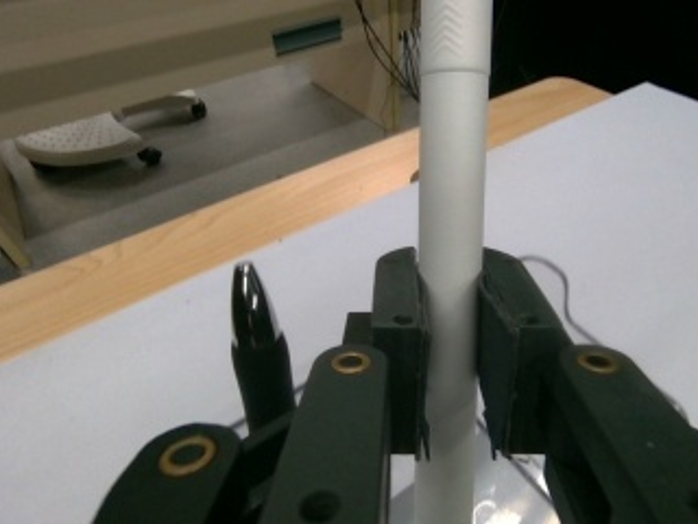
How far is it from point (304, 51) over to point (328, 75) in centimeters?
51.9
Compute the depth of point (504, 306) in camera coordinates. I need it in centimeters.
8.1
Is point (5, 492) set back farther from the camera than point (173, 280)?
no
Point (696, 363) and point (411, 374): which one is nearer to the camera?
point (411, 374)
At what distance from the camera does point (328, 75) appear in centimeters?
192.1
